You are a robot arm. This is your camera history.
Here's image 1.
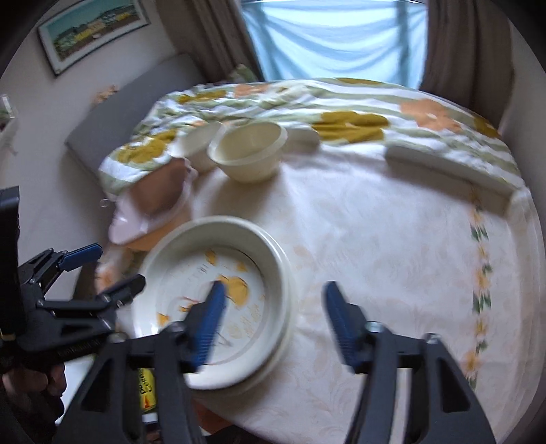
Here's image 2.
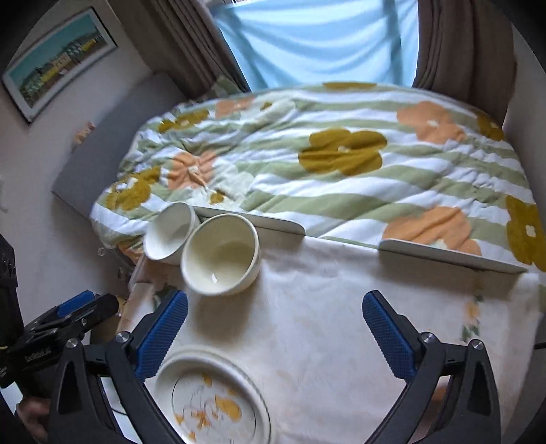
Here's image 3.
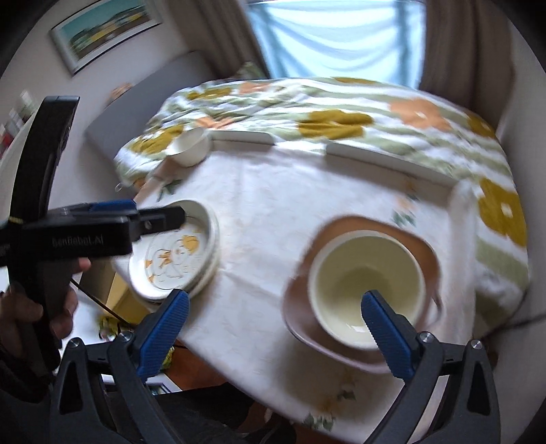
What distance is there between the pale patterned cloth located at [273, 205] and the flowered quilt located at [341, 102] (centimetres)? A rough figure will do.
74 cm

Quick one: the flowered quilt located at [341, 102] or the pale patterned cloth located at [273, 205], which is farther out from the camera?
the flowered quilt

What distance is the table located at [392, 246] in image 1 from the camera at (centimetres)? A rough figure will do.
20 cm

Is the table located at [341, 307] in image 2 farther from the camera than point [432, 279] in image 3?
yes

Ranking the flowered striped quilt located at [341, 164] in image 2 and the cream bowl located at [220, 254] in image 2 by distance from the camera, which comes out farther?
the flowered striped quilt

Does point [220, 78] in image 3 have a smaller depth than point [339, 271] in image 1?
no

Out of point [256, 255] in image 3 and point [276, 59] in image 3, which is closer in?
point [256, 255] in image 3

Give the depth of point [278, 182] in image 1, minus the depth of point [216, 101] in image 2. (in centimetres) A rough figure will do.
-71 cm

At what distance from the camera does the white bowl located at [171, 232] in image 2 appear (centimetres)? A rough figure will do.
36 cm

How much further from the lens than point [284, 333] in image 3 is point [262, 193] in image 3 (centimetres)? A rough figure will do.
12 cm

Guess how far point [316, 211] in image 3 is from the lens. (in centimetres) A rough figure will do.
30 cm

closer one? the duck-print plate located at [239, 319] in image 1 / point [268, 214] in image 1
the duck-print plate located at [239, 319] in image 1

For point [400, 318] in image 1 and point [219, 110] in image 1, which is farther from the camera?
point [219, 110] in image 1

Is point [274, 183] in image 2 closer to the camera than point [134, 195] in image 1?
no

